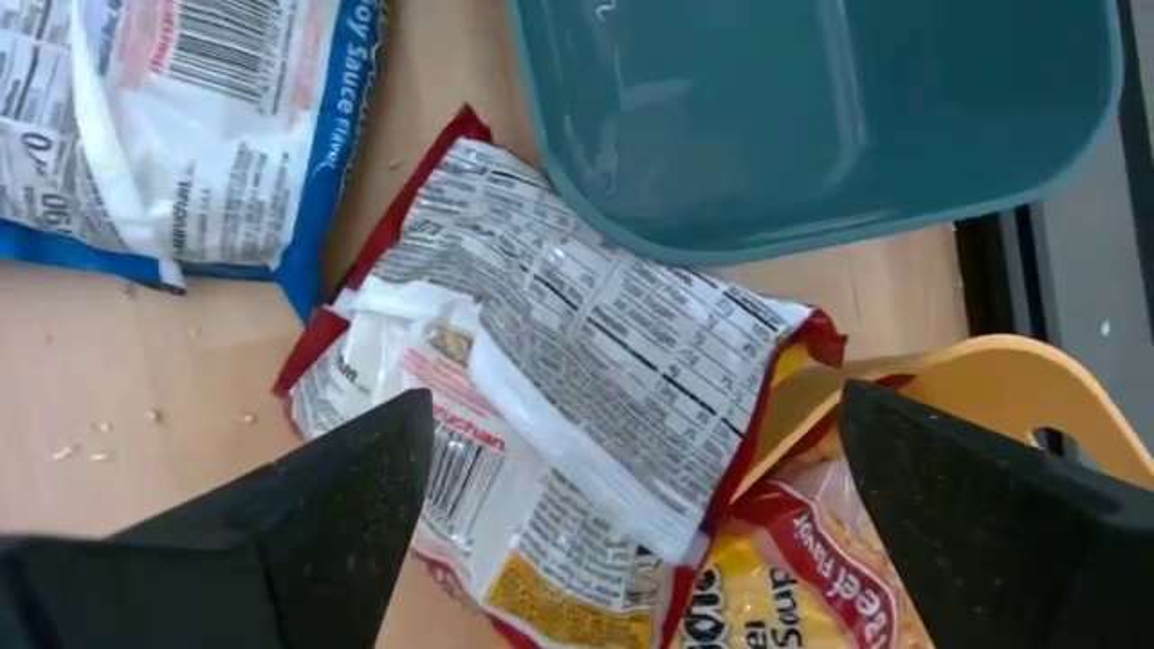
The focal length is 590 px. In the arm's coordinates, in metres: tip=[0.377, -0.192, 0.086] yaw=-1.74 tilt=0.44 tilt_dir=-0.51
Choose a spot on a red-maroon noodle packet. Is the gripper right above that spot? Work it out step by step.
Red-maroon noodle packet: at (597, 343)
Where the gripper would land: (601, 411)
Offset right in the picture ≈ -0.001 m
Offset up in the picture ≈ 0.016 m
Picture right, in the arm's axes = (cos(yaw), sin(yaw)) = (cos(-1.74), sin(-1.74)) = (-0.168, -0.986)
Picture up, in the arm's axes = (-sin(yaw), cos(yaw)) = (0.986, -0.168)
Move = offset right * picture right + offset up * picture up = -0.001 * (-0.168, -0.986) + 0.016 * (0.986, -0.168) = (0.016, -0.002) m
Target = tip + move = (0.377, -0.192) + (0.016, -0.002) = (0.393, -0.194) m
Length of the move = sqrt(0.016^2 + (-0.002)^2) = 0.016 m
Lined up (within 0.02 m)? 0.016 < 0.02, so yes
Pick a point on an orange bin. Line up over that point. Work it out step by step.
Orange bin: at (1028, 390)
Where the gripper would land: (601, 411)
Offset right in the picture ≈ 0.122 m
Offset up in the picture ≈ 0.004 m
Picture right, in the arm's axes = (cos(yaw), sin(yaw)) = (cos(-1.74), sin(-1.74)) = (-0.168, -0.986)
Picture up, in the arm's axes = (-sin(yaw), cos(yaw)) = (0.986, -0.168)
Move = offset right * picture right + offset up * picture up = 0.122 * (-0.168, -0.986) + 0.004 * (0.986, -0.168) = (-0.017, -0.121) m
Target = tip + move = (0.377, -0.192) + (-0.017, -0.121) = (0.360, -0.313) m
Length of the move = sqrt((-0.017)^2 + (-0.121)^2) = 0.122 m
Already lined up (within 0.02 m)? 0.122 >= 0.02, so no
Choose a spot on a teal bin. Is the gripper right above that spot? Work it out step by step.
Teal bin: at (812, 109)
Where the gripper would land: (601, 411)
Offset right in the picture ≈ 0.093 m
Offset up in the picture ≈ 0.105 m
Picture right, in the arm's axes = (cos(yaw), sin(yaw)) = (cos(-1.74), sin(-1.74)) = (-0.168, -0.986)
Picture up, in the arm's axes = (-sin(yaw), cos(yaw)) = (0.986, -0.168)
Move = offset right * picture right + offset up * picture up = 0.093 * (-0.168, -0.986) + 0.105 * (0.986, -0.168) = (0.088, -0.109) m
Target = tip + move = (0.377, -0.192) + (0.088, -0.109) = (0.465, -0.301) m
Length of the move = sqrt(0.088^2 + (-0.109)^2) = 0.140 m
Lined up (within 0.02 m)? 0.140 >= 0.02, so no
